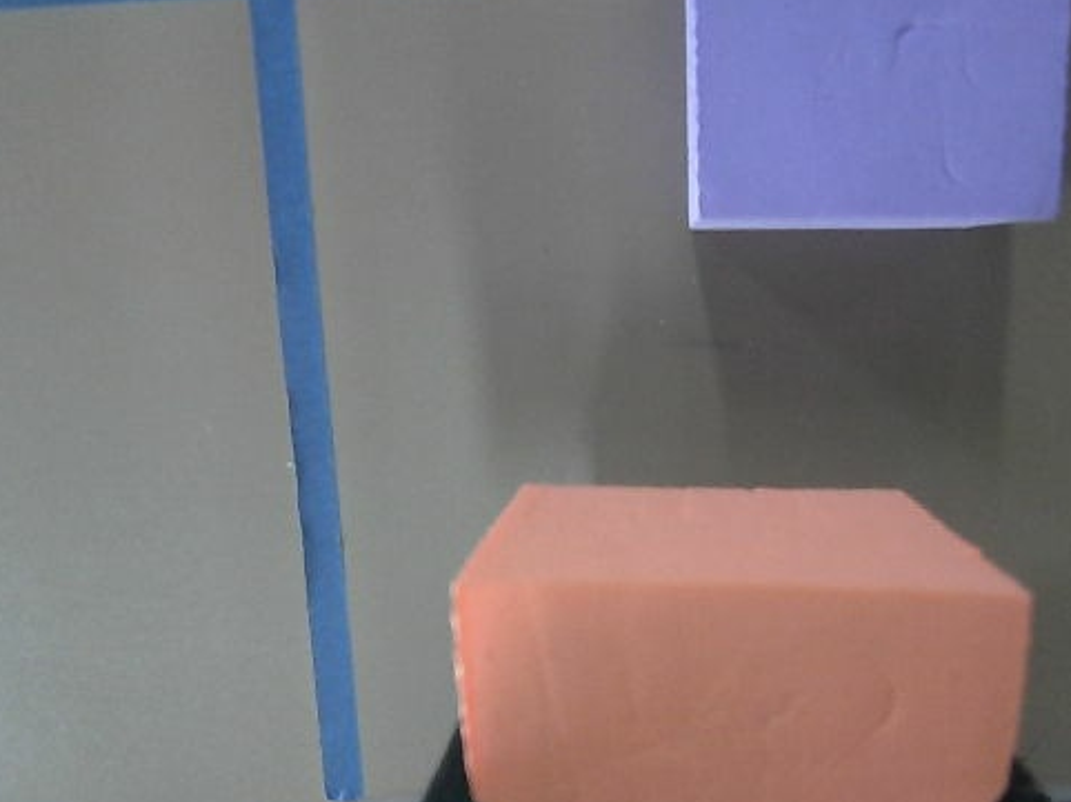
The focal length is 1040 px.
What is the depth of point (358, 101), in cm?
23.1
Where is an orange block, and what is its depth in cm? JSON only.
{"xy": [741, 700], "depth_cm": 11.3}
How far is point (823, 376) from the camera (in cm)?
23.8
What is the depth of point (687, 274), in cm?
23.5
